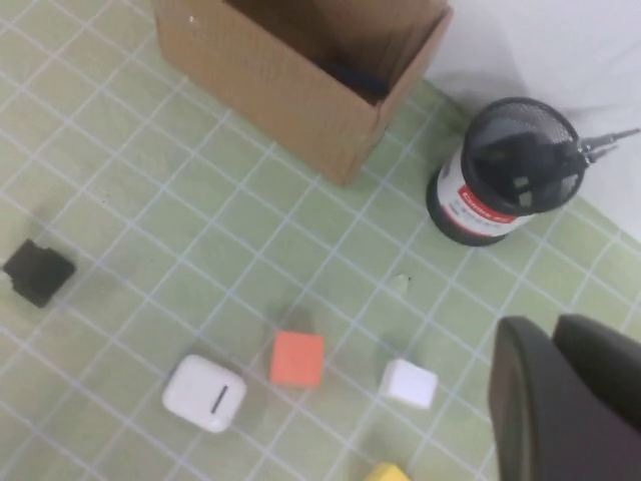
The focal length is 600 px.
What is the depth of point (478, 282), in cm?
52.8
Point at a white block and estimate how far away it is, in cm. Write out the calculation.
Position in the image: (408, 383)
Opposite edges: (383, 374), (435, 393)
Span in pixels = sqrt((435 - 383)^2 + (393 - 374)^2) = 55 px
Real span ≈ 4.2 cm
Distance = focal length * real span / span in pixels = 600 * 4.2 / 55 = 45.8 cm
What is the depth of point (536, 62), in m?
0.464
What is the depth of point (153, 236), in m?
0.492
